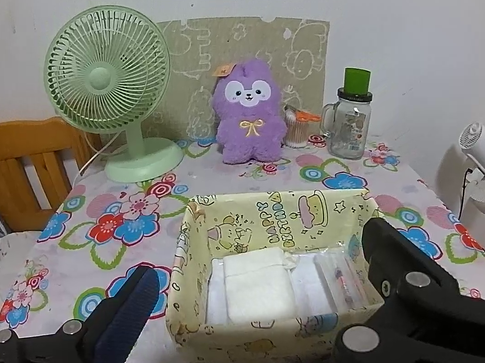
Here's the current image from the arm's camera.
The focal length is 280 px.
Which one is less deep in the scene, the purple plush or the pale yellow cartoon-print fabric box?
The pale yellow cartoon-print fabric box.
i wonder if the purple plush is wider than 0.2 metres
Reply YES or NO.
NO.
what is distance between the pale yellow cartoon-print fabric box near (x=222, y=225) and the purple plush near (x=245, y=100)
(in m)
0.311 metres.
